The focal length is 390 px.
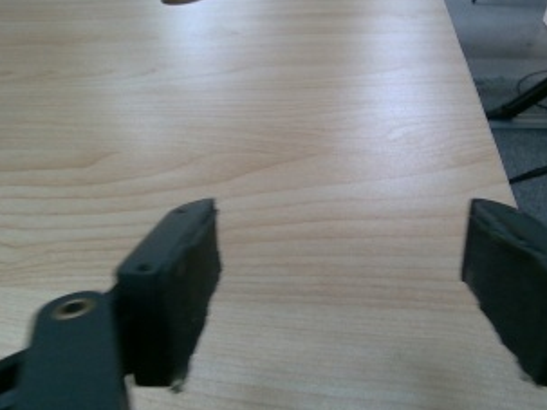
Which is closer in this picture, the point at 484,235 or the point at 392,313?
the point at 484,235

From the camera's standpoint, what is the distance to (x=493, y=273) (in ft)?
0.259

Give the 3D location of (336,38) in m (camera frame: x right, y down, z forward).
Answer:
(0.049, -0.129, 0.299)

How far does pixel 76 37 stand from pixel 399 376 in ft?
1.257

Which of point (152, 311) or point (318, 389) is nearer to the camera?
point (152, 311)

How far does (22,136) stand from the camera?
24.8 centimetres

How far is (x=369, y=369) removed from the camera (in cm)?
12.0

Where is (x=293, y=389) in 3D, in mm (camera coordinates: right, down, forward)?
(6, 56, 119)

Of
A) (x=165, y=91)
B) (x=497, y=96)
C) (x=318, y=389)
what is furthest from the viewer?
(x=497, y=96)

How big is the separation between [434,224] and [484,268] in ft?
0.252

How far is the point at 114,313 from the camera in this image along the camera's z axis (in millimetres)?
68

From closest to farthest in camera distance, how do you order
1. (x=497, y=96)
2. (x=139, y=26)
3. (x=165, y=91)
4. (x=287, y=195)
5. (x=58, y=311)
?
(x=58, y=311) → (x=287, y=195) → (x=165, y=91) → (x=139, y=26) → (x=497, y=96)

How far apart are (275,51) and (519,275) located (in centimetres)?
26.1

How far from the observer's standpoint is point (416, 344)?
4.83 inches

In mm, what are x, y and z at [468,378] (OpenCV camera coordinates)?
(59, 52, 113)

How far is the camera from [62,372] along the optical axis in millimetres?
53

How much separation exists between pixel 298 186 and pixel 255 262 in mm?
46

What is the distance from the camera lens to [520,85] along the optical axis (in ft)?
4.556

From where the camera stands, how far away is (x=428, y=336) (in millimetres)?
124

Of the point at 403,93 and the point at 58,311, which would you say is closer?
the point at 58,311

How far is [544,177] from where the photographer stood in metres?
1.107

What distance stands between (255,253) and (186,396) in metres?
0.057

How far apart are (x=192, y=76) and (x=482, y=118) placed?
0.625 ft
